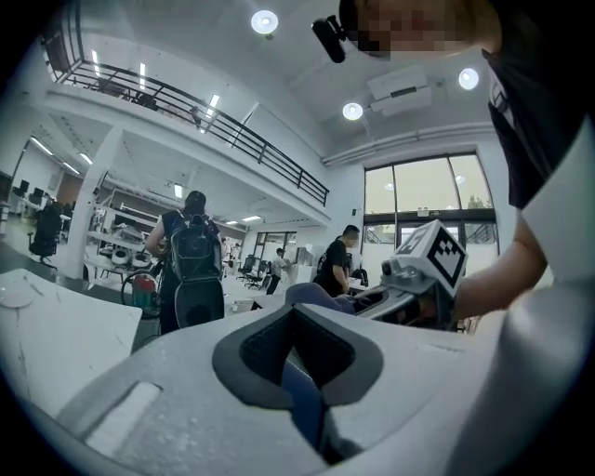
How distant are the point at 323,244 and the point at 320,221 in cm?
75.8

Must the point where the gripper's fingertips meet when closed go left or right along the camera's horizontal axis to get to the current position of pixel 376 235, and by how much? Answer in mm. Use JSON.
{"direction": "right", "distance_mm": 2288}

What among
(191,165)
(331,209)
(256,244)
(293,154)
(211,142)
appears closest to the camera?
(211,142)

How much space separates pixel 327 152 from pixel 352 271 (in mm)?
4292

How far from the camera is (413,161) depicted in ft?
10.724

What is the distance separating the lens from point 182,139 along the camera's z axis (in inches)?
66.03

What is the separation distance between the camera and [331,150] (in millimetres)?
4791

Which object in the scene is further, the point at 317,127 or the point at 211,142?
the point at 317,127

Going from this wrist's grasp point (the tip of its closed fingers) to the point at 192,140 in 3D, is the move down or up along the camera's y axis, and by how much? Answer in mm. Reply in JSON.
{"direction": "up", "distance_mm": 1676}

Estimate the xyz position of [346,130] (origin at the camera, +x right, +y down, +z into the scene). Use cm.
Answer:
(178.6, -371.8, 406.2)

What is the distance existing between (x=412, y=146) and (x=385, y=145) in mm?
825

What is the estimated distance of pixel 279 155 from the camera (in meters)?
3.371

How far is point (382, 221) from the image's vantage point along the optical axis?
3.564 m

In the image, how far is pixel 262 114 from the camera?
10.010 feet

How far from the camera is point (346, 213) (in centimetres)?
418.7

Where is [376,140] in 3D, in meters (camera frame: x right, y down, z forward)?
(2.535, -3.013, 3.539)

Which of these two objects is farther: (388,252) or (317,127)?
(317,127)

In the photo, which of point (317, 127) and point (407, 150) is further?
point (317, 127)

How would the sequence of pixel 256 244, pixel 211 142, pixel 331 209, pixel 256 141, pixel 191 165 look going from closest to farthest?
pixel 211 142
pixel 191 165
pixel 256 141
pixel 331 209
pixel 256 244

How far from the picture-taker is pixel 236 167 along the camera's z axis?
2404 millimetres

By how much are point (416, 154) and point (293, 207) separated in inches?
161.03

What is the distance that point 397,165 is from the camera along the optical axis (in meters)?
3.616

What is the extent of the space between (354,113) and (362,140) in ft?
4.401

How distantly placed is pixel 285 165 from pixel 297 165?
0.448 metres

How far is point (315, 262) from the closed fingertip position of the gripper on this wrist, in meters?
4.201

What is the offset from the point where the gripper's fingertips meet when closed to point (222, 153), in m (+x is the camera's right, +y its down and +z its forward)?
(-1.309, -1.542, 2.030)

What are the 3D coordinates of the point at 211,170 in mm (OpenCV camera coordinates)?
(-1625, -1285, 2342)
